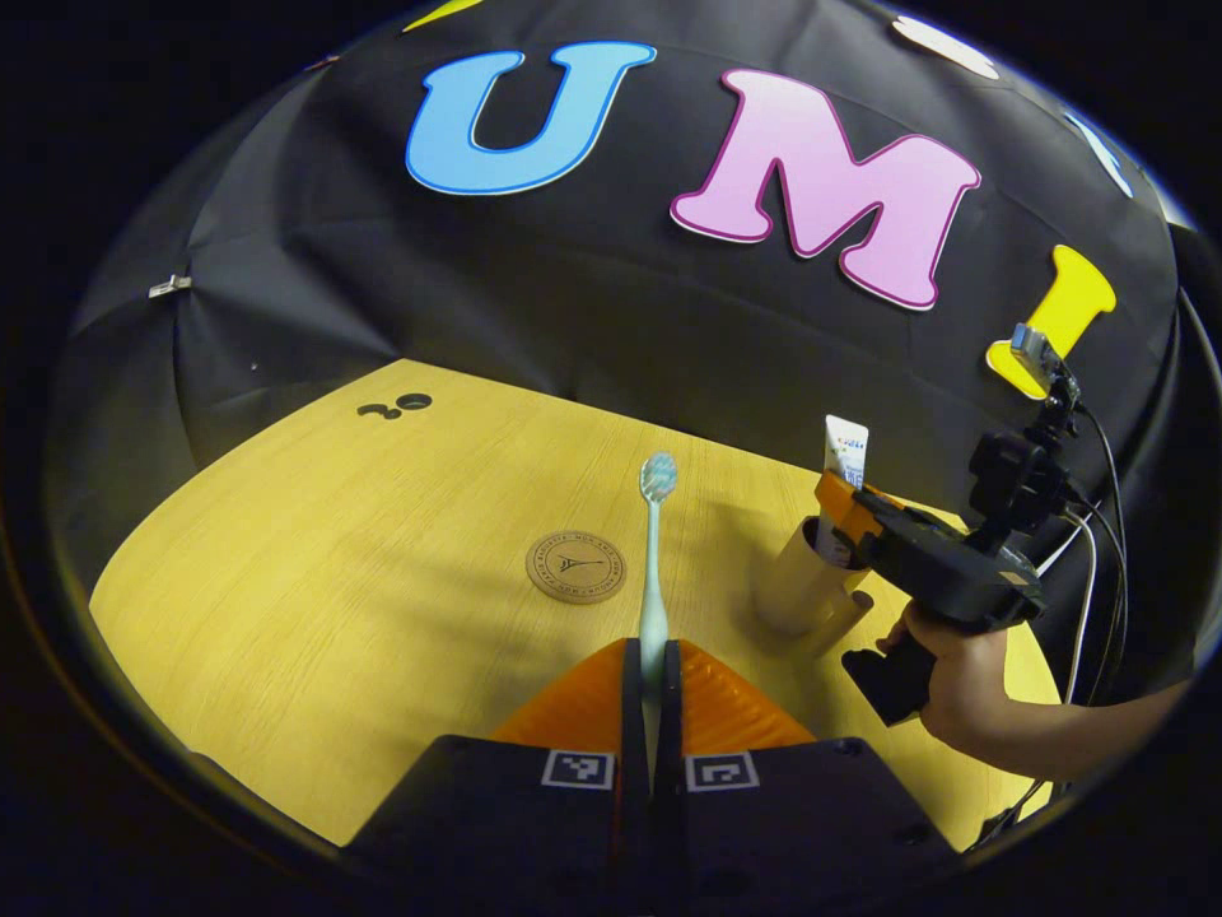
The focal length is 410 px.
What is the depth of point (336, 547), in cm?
27.1
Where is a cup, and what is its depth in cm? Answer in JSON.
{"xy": [791, 589], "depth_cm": 31.8}
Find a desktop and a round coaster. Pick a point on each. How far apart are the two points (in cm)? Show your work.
Desktop: pixel (353, 549), depth ≈ 27.6 cm
Round coaster: pixel (577, 567), depth ≈ 34.5 cm
Offset in the image plane ≈ 19.3 cm
Depth offset = 34.5 - 27.6 = 6.9 cm
Total distance = √(offset in the image plane² + depth offset²) = √(19.3² + 6.9²) = 20.5 cm
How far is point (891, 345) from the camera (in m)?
0.481
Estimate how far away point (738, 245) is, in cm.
41.5
